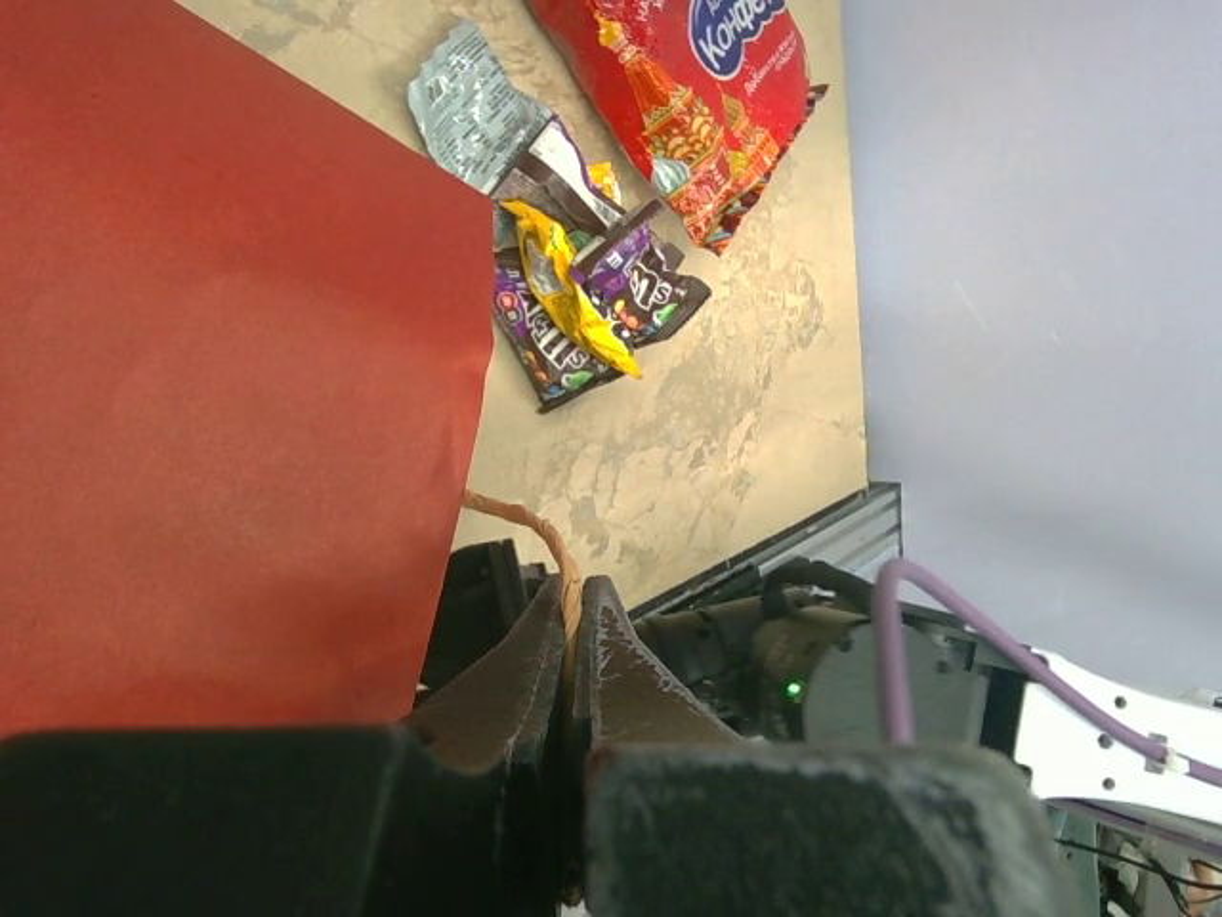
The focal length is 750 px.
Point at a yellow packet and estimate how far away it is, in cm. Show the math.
Position in the image: (545, 243)
Edges: (515, 201), (603, 361)
Apparent size = sqrt((603 - 515)^2 + (361 - 201)^2) = 183 px
Real size: about 10.5 cm
Distance from the camera = focal length * real size / apparent size = 750 * 10.5 / 183 = 43.0 cm
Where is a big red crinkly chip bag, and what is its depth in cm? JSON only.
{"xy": [697, 85], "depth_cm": 47.9}
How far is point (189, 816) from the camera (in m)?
0.031
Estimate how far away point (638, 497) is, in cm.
56.1
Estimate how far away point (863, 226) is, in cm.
79.0
